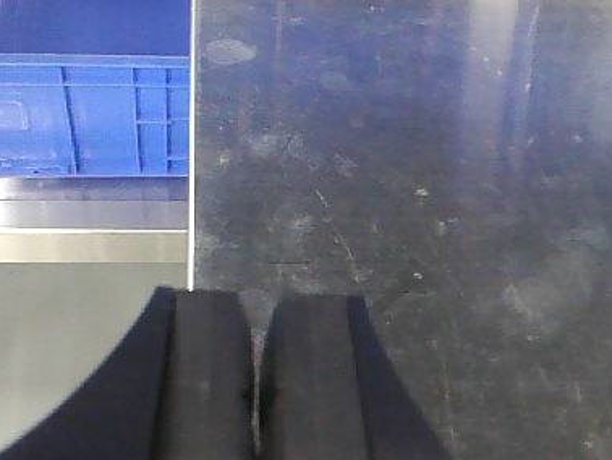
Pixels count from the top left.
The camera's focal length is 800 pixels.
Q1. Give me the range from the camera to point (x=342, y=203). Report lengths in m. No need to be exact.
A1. 0.32 metres

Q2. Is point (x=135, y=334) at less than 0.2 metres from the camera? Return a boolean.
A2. True

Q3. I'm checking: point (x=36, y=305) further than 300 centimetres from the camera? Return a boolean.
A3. False

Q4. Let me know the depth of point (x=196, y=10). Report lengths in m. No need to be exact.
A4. 0.39 metres

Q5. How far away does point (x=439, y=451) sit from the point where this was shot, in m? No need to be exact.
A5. 0.09 metres

